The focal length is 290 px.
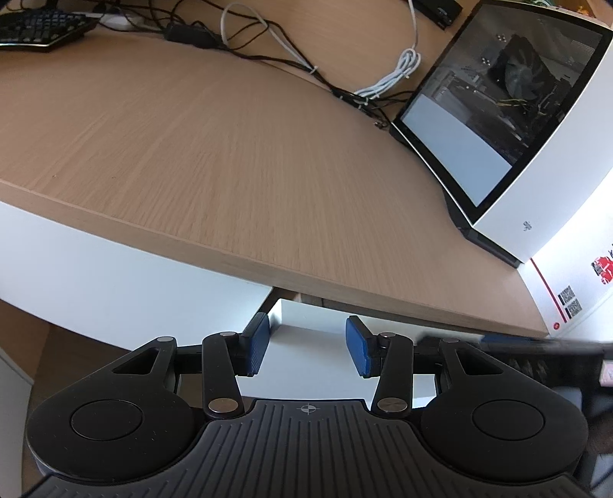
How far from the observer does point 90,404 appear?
0.163 feet

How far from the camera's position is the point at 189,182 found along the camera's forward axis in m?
0.153

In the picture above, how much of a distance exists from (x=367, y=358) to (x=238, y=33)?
1.730ft

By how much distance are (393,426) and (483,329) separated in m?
0.223

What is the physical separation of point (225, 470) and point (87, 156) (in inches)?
6.79

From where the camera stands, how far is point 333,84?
47.0 cm

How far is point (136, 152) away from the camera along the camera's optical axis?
0.476 ft

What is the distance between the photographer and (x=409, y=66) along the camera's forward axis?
0.439 metres

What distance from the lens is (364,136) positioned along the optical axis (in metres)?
0.383

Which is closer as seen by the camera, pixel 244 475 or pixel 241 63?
pixel 244 475

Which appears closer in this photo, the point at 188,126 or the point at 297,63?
the point at 188,126

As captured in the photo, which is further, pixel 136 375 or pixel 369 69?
pixel 369 69

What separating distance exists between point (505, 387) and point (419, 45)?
1.965 feet

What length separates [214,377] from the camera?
0.074 meters

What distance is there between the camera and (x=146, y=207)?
0.126m

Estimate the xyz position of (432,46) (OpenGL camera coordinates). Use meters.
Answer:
(0.247, 0.428, -0.405)

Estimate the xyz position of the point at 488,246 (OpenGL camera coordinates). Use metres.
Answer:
(0.244, 0.020, -0.330)

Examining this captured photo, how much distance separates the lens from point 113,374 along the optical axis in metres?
0.064

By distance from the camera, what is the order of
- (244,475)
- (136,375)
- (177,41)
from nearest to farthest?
1. (244,475)
2. (136,375)
3. (177,41)

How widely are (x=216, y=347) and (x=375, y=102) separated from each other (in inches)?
22.22

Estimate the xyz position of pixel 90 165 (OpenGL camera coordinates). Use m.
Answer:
(-0.124, 0.054, -0.119)

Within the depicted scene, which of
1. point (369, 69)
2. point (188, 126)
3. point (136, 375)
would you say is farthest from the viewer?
point (369, 69)

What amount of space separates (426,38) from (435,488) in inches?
24.96
